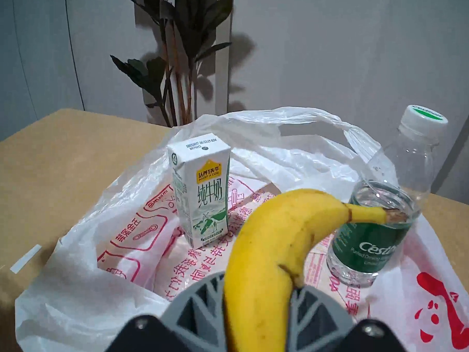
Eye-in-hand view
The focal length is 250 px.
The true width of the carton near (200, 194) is 5.4 cm.
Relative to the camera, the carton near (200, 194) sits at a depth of 24.4 cm.
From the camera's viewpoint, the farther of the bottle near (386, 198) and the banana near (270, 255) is the bottle.
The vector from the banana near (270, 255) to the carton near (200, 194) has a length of 15.7 cm.
